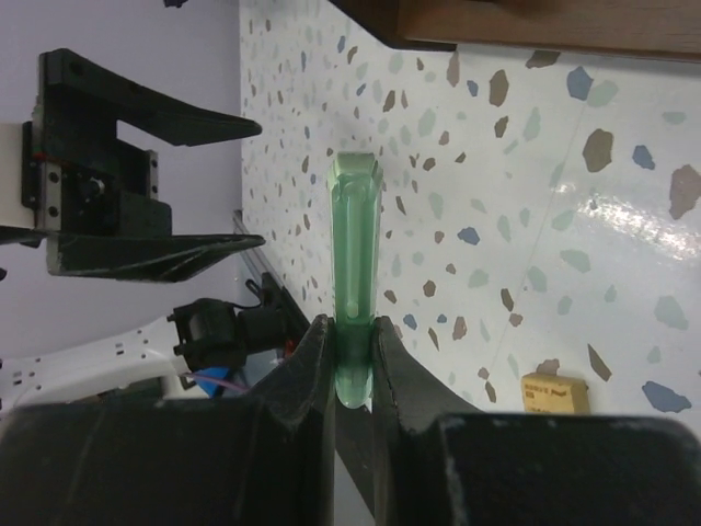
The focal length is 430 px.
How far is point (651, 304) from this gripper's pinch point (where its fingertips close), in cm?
13.3

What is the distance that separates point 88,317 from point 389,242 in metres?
0.664

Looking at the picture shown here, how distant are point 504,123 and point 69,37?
0.622 m

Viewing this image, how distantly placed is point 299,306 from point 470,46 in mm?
409

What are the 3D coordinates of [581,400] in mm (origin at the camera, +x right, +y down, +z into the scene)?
(110, 65, 211)

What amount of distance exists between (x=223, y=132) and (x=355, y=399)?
0.235m

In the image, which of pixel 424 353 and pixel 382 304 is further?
pixel 382 304

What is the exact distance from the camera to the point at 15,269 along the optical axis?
67.0 centimetres

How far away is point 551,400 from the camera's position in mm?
223

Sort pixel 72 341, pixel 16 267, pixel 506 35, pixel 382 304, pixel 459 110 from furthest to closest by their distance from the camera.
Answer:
1. pixel 72 341
2. pixel 16 267
3. pixel 382 304
4. pixel 459 110
5. pixel 506 35

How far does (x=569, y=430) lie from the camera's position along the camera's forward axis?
0.033 m

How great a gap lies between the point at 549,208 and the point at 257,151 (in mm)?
515

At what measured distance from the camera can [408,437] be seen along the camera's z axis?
45 mm

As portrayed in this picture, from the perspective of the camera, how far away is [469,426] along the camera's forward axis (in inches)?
1.30

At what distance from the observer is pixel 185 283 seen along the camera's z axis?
0.840 meters

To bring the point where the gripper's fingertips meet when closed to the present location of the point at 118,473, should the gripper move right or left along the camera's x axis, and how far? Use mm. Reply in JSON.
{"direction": "left", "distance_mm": 16}

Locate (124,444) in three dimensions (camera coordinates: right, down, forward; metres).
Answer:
(-0.018, 0.013, 0.032)

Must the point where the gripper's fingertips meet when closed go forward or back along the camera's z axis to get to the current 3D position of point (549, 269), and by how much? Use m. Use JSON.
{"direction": "forward", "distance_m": 0.078}

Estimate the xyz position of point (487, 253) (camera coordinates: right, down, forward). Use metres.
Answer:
(0.079, -0.010, 0.265)

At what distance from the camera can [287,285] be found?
24.53 inches

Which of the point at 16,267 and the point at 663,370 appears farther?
the point at 16,267

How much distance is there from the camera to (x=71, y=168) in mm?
254

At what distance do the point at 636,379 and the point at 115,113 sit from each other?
0.325 m

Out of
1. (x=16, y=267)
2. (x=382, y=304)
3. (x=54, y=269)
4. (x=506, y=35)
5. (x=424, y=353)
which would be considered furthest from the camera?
(x=16, y=267)

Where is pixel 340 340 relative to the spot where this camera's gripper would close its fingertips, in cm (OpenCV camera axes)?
(-0.4, 0.1, -3.6)

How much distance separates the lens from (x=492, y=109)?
244 mm

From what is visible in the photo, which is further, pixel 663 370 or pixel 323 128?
pixel 323 128
